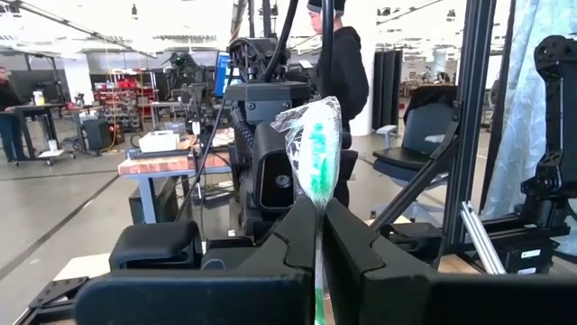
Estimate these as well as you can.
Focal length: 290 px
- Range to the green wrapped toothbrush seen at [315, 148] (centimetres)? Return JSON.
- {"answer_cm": 10.1}
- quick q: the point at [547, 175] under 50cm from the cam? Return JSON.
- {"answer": false}
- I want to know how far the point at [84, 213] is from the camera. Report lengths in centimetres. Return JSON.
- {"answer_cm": 283.8}
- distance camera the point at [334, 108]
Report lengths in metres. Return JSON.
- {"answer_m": 0.108}
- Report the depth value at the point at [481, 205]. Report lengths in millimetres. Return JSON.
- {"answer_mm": 2273}
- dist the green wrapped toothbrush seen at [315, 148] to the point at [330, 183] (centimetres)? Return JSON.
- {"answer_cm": 1.3}
